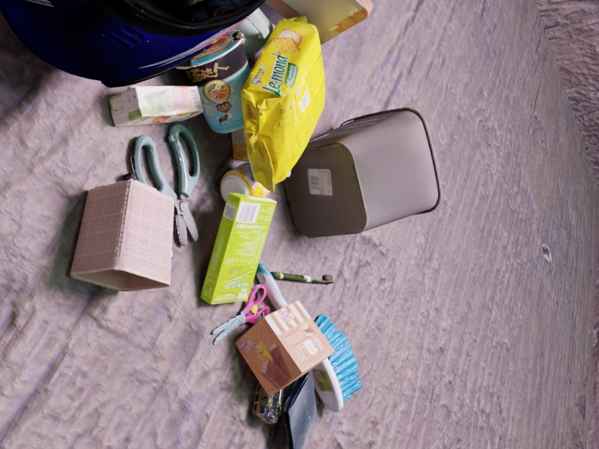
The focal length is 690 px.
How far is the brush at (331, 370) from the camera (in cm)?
113.4
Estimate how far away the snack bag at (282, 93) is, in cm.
101.2
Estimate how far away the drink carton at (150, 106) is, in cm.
90.9
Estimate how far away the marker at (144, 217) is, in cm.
89.5
